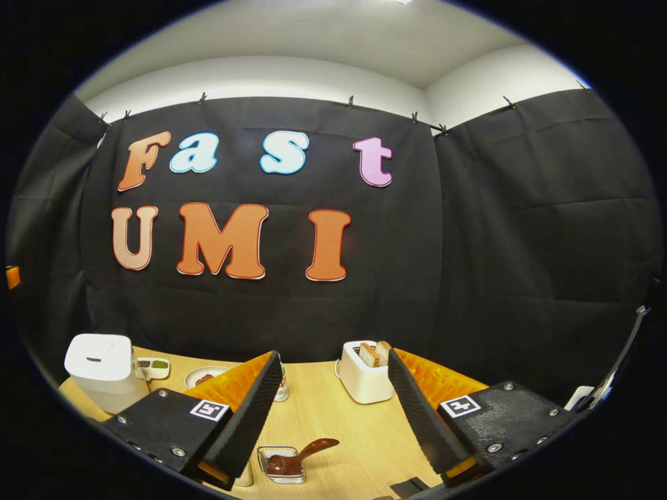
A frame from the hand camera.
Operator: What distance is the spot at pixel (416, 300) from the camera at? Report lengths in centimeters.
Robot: About 100.3 centimeters
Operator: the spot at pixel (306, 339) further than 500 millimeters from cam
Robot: Yep
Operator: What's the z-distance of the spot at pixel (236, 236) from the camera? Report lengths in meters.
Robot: About 0.803 meters
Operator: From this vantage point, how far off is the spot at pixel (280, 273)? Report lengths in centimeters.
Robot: About 84.9 centimeters
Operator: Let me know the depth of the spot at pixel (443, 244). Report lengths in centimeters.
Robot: About 103.2 centimeters
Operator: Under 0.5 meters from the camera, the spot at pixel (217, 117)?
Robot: Nope
